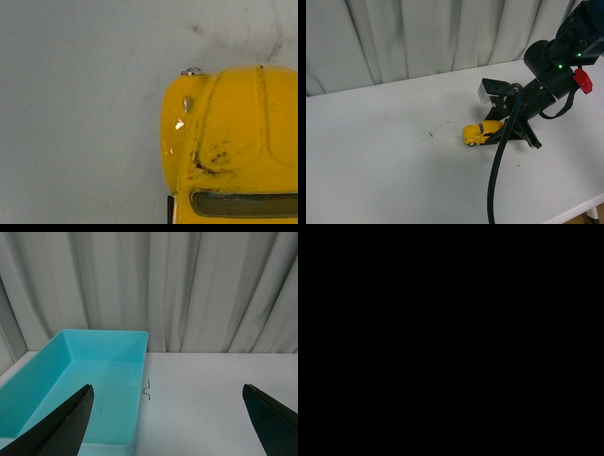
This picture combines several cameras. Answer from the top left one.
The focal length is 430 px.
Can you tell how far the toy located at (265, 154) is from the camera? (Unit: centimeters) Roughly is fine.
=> 9
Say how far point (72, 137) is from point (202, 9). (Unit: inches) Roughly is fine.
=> 2
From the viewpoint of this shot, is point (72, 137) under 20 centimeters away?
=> yes
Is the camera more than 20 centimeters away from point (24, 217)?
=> no
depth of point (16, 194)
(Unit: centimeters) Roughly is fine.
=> 12
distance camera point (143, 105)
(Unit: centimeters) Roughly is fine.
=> 13
